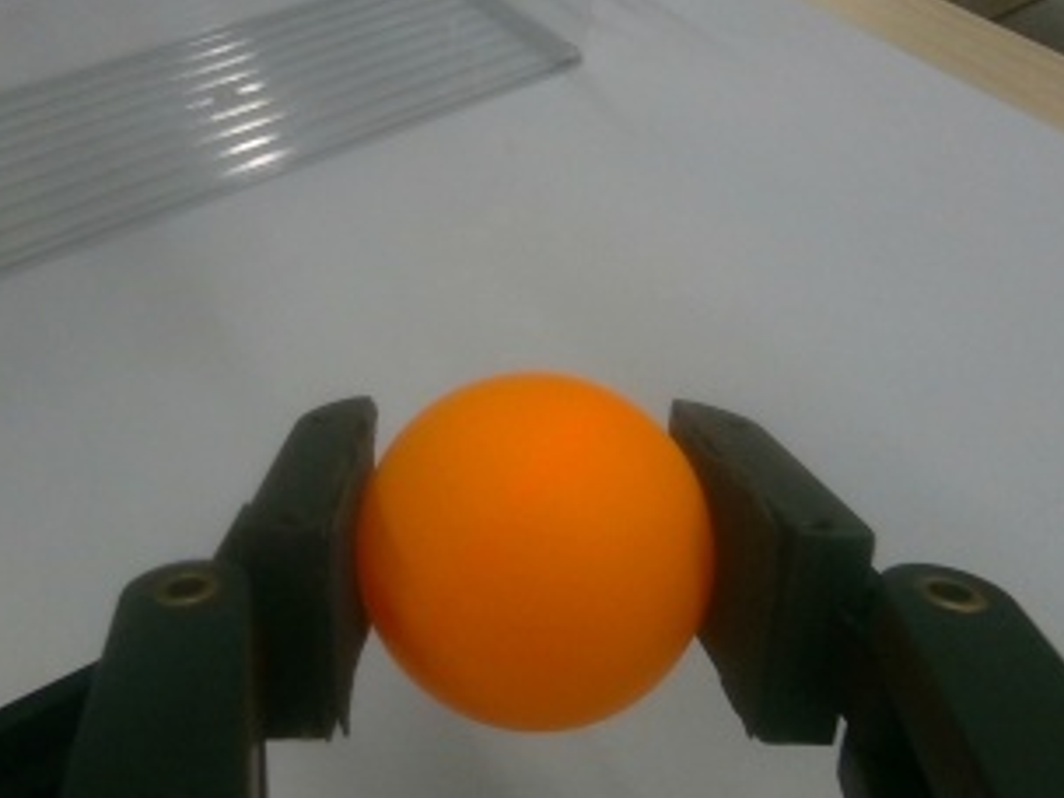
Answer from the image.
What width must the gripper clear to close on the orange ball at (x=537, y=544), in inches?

1.4 inches

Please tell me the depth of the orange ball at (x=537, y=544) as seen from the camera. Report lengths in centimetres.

6.7 centimetres

